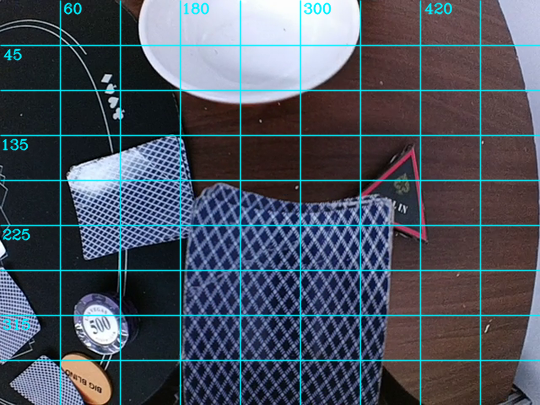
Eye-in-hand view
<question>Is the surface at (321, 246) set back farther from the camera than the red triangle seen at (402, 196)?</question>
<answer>no</answer>
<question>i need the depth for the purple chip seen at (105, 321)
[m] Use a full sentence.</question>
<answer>The distance between the lens and the purple chip seen at (105, 321) is 0.143 m.</answer>
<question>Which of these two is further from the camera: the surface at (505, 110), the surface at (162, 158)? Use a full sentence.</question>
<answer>Between the surface at (505, 110) and the surface at (162, 158), the one lying at greater depth is the surface at (505, 110).</answer>
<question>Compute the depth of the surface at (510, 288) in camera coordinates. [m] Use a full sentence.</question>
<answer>From where the picture was taken, the surface at (510, 288) is about 0.186 m away.</answer>
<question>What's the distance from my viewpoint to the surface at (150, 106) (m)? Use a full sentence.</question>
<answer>Along the camera's viewing axis, the surface at (150, 106) is 0.170 m out.</answer>
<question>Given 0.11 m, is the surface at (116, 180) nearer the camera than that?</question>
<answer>no</answer>
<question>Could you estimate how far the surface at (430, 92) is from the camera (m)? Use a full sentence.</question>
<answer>The range from the camera to the surface at (430, 92) is 0.186 m.</answer>
